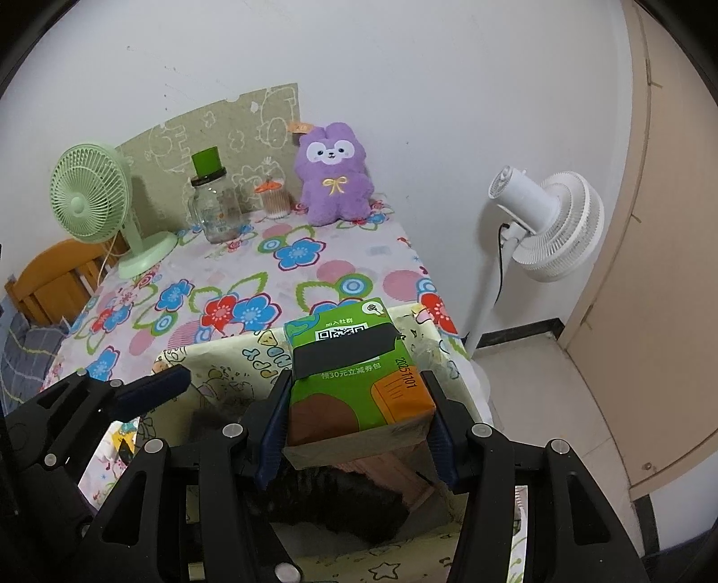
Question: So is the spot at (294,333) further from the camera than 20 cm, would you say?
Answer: no

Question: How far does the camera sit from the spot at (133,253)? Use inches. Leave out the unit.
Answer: 18.5

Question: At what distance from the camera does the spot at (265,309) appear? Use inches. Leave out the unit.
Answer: 13.2

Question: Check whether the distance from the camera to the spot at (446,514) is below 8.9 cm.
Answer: no

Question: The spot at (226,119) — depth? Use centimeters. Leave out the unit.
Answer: 43.9

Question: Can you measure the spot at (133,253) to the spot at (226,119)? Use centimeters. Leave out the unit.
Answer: 36.2

